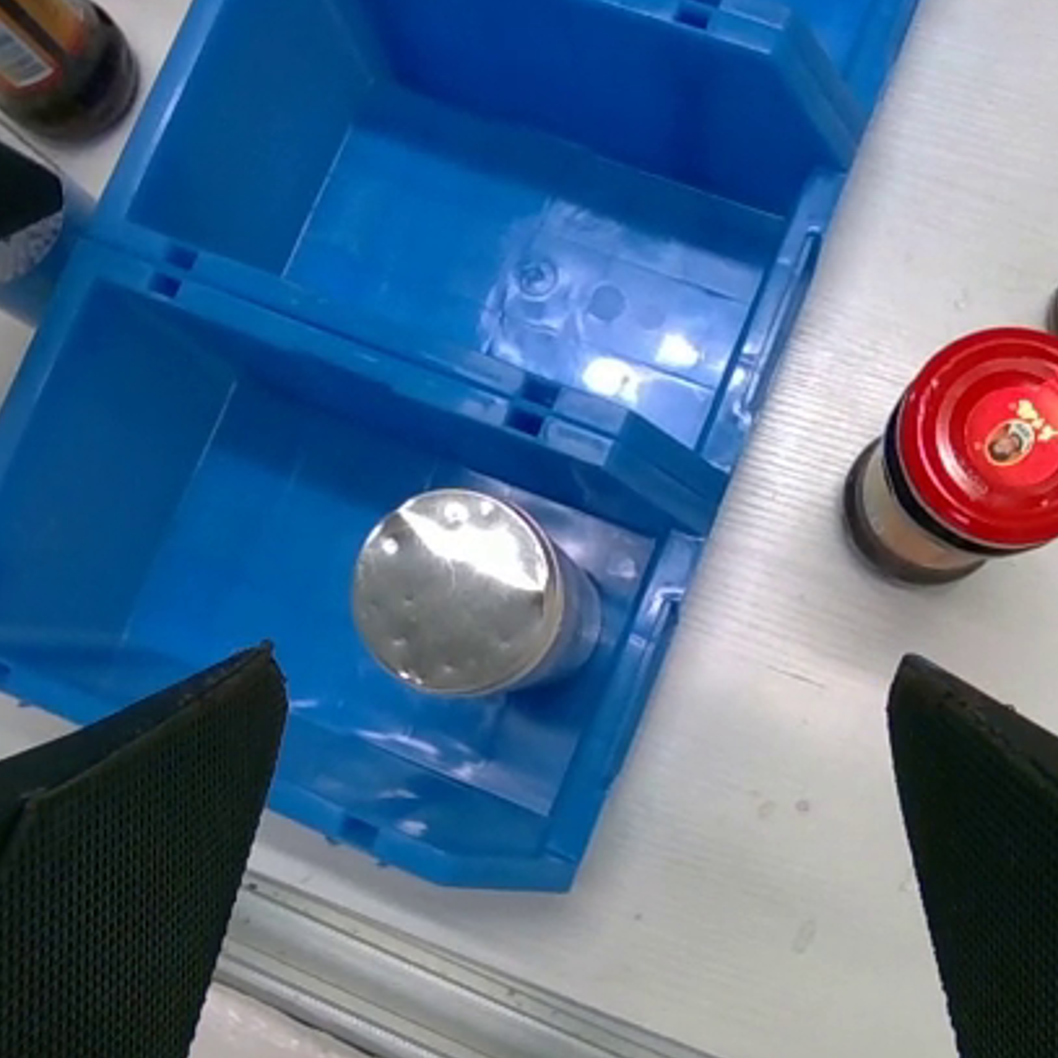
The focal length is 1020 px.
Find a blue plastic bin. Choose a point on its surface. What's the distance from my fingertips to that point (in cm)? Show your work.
Where the fingertips would meet: at (581, 677), depth ~ 14.9 cm
Blue plastic bin: at (464, 211), depth ~ 45.5 cm
Ahead = object depth - fingertip depth = 45.5 - 14.9 = 30.6 cm
Right of the fingertips ~ -6.6 cm
Down from the fingertips ~ -17.4 cm
Total distance = sqrt(ahead**2 + right**2 + down**2) = sqrt(30.6**2 + (-6.6)**2 + (-17.4)**2) = 35.8 cm
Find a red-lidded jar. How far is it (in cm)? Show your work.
Location: (996, 456)
Edges: (939, 353), (1017, 551)
Span in pixels = sqrt((1017 - 939)**2 + (551 - 353)**2) = 213 px
Real span ~ 6.3 cm
Distance from the camera = focal length * real span / span in pixels = 1020 * 6.3 / 213 = 30.2 cm
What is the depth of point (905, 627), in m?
0.424
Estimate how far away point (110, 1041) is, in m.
0.102
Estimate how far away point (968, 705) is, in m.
0.121
